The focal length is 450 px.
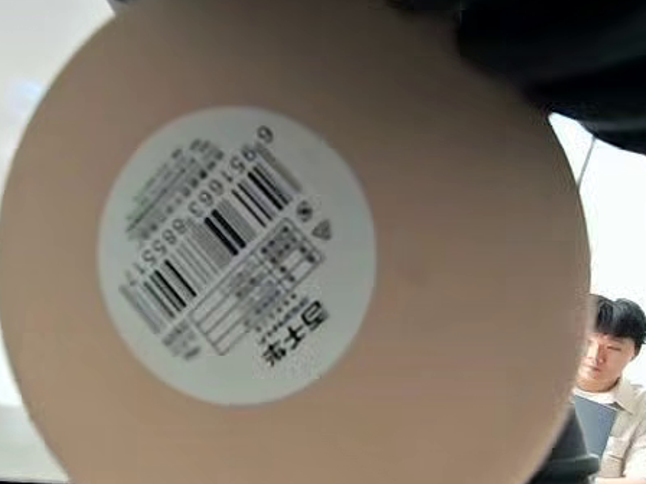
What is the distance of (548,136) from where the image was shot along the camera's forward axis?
63 millimetres

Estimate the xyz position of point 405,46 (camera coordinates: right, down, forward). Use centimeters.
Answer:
(1.2, -2.8, 6.5)

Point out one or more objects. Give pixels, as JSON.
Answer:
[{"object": "person", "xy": [619, 405]}]

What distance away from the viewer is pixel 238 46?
0.228 ft

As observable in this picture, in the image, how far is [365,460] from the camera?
6.6 centimetres

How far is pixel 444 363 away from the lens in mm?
64

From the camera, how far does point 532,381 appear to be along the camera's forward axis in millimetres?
63

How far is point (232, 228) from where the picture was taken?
0.229ft

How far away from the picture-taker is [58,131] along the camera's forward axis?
0.251 feet

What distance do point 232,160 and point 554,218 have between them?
0.156ft

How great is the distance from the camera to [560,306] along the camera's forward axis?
0.205 feet

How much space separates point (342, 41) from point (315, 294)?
0.038 metres

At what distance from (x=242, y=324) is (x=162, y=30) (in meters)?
0.048

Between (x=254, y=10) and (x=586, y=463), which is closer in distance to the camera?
(x=254, y=10)

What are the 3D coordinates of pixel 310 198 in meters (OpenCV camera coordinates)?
(-0.002, -0.007, 0.067)

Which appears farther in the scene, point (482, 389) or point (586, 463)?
point (586, 463)
